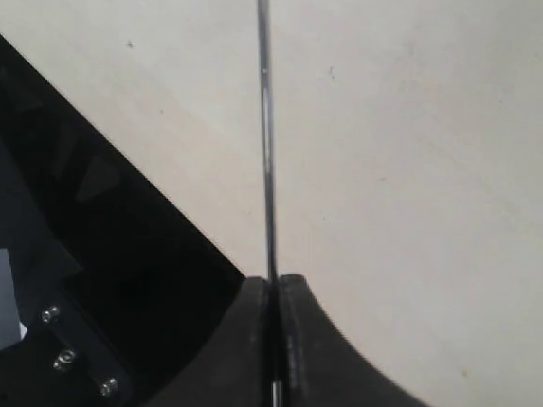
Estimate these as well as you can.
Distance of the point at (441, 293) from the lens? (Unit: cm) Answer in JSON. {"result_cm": 18.0}
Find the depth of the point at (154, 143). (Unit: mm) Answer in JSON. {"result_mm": 237}
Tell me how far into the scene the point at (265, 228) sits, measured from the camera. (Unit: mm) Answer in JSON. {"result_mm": 213}
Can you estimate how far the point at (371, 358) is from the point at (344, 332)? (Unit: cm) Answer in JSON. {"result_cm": 1.5}
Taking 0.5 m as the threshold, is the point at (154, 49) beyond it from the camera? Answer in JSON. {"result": false}
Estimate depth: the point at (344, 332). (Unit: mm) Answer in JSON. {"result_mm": 201}
